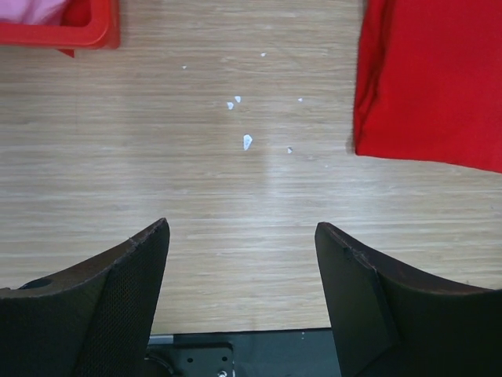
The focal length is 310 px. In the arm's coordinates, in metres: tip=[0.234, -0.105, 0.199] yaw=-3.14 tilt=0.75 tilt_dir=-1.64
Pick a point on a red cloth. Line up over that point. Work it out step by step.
Red cloth: pixel (429, 88)
Going straight down, the gripper lands at: (235, 185)
Offset right in the picture ≈ 0.199 m
Offset up in the picture ≈ 0.102 m
Picture right, in the arm's axes = (cos(yaw), sin(yaw)) = (cos(-3.14), sin(-3.14)) = (-1.000, -0.002)
Picture up, in the arm's axes = (-sin(yaw), cos(yaw)) = (0.002, -1.000)
Move = offset right × picture right + offset up × picture up = 0.199 × (-1.000, -0.002) + 0.102 × (0.002, -1.000) = (-0.199, -0.102) m
New position = tip + move = (0.234, -0.105) + (-0.199, -0.102) = (0.035, -0.207) m
Distance to move = √((-0.199)² + (-0.102)²) = 0.224 m
Lined up already (within 0.02 m)? 0.224 ≥ 0.02, so no
